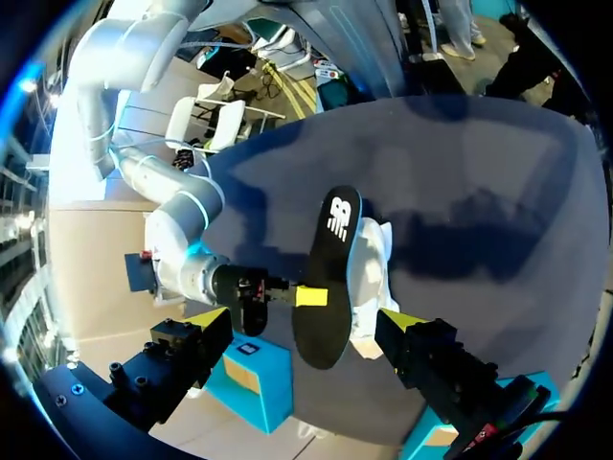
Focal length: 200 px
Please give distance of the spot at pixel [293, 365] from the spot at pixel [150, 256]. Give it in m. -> The straight-line distance between the spot at pixel [293, 365] and the spot at pixel [150, 256] is 1.525 m.
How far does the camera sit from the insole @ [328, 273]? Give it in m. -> The distance from the camera to the insole @ [328, 273] is 0.263 m.
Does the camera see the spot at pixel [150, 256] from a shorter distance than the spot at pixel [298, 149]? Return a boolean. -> false
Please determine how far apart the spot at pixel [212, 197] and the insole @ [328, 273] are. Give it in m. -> The actual distance between the spot at pixel [212, 197] and the insole @ [328, 273] is close to 0.293 m.
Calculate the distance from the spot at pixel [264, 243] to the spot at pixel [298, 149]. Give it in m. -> Straight-line distance, the spot at pixel [264, 243] to the spot at pixel [298, 149]: 0.269 m.
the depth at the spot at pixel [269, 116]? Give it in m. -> Judging by eye, the spot at pixel [269, 116] is 1.516 m from the camera.
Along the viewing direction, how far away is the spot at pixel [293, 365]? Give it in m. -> The distance from the camera to the spot at pixel [293, 365] is 0.508 m.
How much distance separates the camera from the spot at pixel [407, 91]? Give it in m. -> In camera coordinates, the spot at pixel [407, 91] has a depth of 0.650 m.
